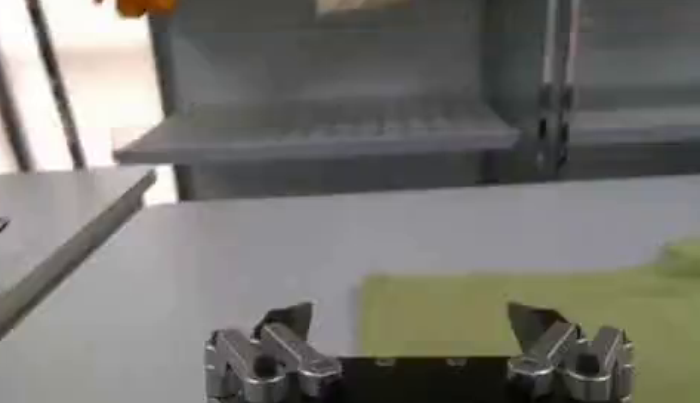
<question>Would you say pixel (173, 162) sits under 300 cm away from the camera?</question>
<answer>Yes</answer>
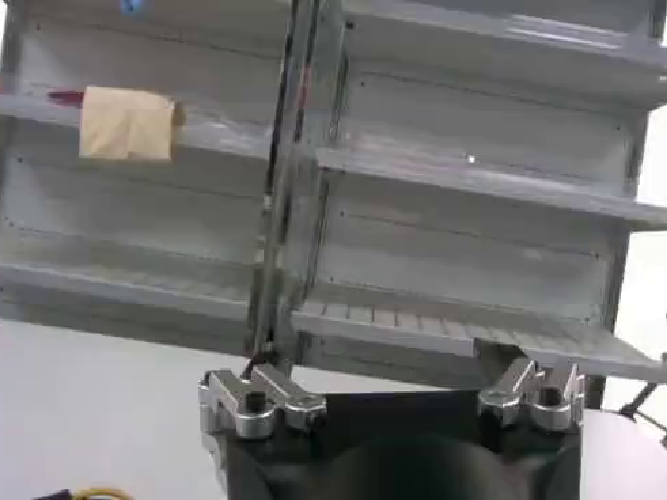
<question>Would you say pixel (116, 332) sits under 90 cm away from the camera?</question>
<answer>No</answer>
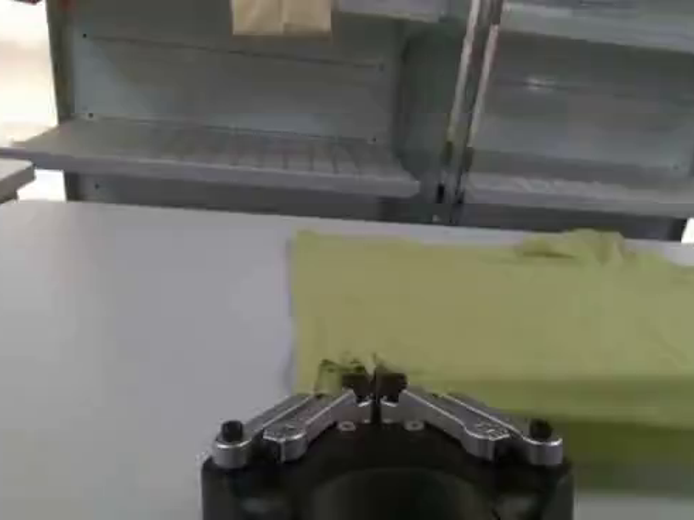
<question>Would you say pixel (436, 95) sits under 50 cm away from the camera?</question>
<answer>No</answer>
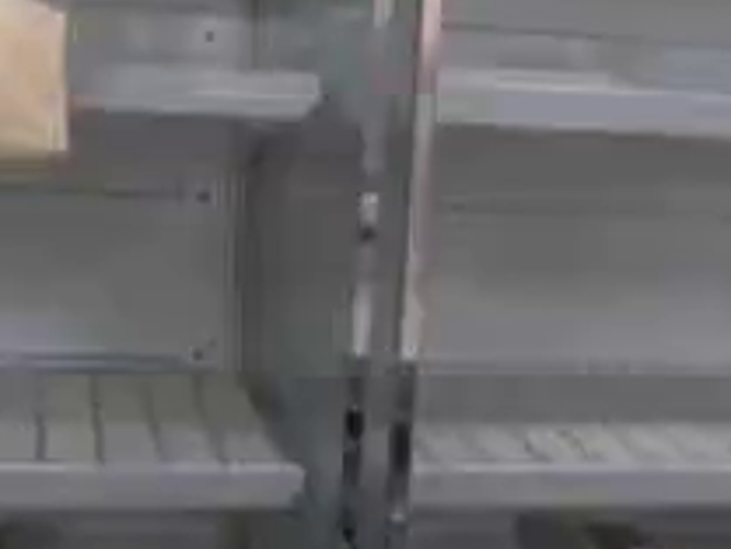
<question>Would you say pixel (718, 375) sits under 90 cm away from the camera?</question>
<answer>No</answer>
